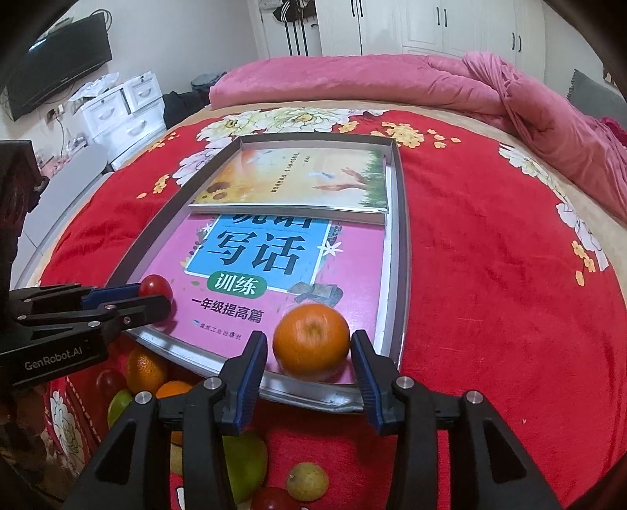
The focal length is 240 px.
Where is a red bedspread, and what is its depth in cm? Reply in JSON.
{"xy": [477, 215], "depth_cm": 19.1}
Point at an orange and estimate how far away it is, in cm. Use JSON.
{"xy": [312, 335], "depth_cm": 10.9}
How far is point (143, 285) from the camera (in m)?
0.146
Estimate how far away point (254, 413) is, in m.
0.124
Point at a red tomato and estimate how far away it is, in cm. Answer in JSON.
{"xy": [153, 285], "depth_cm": 14.6}
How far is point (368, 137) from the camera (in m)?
0.270
